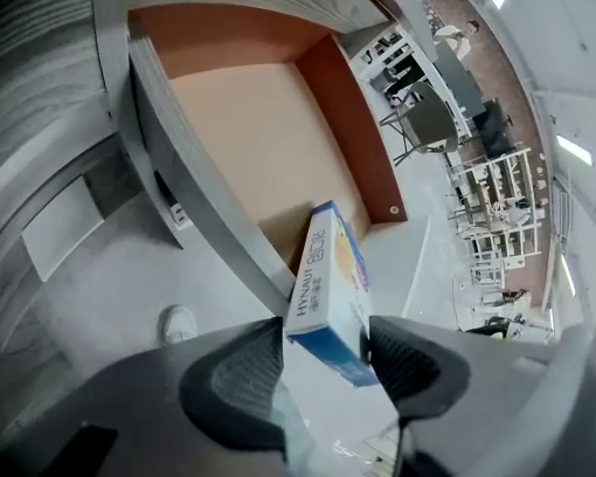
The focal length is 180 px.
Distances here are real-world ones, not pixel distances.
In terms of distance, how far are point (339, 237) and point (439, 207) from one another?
2991 mm

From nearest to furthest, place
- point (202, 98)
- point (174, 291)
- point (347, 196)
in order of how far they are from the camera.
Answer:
point (202, 98) → point (347, 196) → point (174, 291)

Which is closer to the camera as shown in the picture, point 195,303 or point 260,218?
point 260,218

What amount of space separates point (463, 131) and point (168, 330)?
8.777 feet

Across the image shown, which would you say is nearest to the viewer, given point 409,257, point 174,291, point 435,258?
point 409,257

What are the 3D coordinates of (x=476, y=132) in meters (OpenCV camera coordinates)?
(3.750, -2.299, 2.276)

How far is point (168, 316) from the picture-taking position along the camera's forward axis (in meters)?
0.517

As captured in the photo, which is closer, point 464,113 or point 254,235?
point 254,235

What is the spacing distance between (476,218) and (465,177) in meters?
1.269

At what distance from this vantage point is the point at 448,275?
1.963 meters

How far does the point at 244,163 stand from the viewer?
0.125 metres

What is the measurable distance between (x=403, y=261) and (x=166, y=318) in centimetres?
70.6

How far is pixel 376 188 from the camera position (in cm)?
21.1

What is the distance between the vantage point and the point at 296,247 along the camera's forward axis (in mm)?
153

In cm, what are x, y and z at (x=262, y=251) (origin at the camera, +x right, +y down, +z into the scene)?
(-1.7, 0.6, 8.3)

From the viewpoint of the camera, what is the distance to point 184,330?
1.698 feet

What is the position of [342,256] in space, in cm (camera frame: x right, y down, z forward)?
(3.1, 1.3, 11.9)

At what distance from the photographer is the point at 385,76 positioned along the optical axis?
1.559 metres

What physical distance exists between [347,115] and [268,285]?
198 mm

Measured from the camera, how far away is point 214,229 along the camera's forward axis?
7.8cm

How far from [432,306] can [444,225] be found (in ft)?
4.557

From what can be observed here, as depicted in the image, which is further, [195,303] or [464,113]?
[464,113]

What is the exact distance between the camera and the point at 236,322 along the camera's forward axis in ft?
2.143
